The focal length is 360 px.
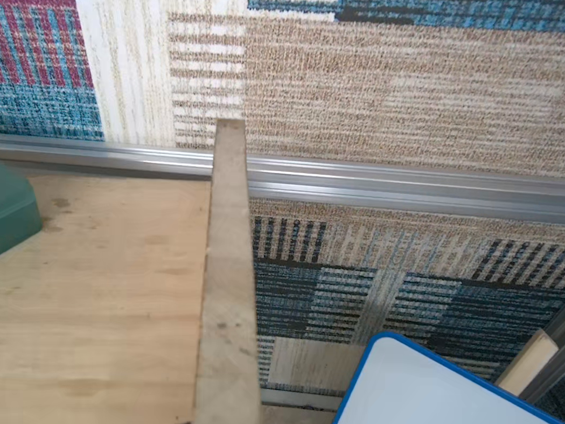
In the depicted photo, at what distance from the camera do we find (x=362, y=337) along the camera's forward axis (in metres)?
0.550

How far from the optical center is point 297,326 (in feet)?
1.765

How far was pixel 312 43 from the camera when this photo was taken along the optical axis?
32.5 centimetres

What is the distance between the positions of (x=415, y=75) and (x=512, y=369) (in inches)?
9.72

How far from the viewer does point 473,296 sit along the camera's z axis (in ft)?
1.654

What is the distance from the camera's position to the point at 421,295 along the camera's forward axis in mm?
503

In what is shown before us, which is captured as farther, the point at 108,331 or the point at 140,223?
the point at 140,223

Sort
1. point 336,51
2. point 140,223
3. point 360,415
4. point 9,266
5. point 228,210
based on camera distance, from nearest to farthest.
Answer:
point 228,210 → point 9,266 → point 140,223 → point 336,51 → point 360,415

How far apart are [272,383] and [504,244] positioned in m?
0.387

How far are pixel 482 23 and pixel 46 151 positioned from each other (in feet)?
1.283

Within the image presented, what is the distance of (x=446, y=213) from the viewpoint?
0.378 meters

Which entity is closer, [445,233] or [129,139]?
[129,139]

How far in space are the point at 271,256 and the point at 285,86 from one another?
20.0 centimetres

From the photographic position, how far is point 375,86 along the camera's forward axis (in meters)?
0.349

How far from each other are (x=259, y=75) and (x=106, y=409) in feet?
0.934

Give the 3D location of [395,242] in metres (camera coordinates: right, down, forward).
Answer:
(0.129, 0.036, 0.454)

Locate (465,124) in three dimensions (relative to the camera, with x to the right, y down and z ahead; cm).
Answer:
(16.3, -7.3, 37.4)

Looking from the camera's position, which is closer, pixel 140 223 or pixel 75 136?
pixel 140 223

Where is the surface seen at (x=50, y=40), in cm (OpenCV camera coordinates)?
(-20.6, -14.2, 30.5)

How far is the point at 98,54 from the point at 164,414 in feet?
0.997

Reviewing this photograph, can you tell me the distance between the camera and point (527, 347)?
0.330 metres

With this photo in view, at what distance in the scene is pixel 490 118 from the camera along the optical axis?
1.217ft

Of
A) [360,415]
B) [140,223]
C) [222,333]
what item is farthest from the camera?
[360,415]
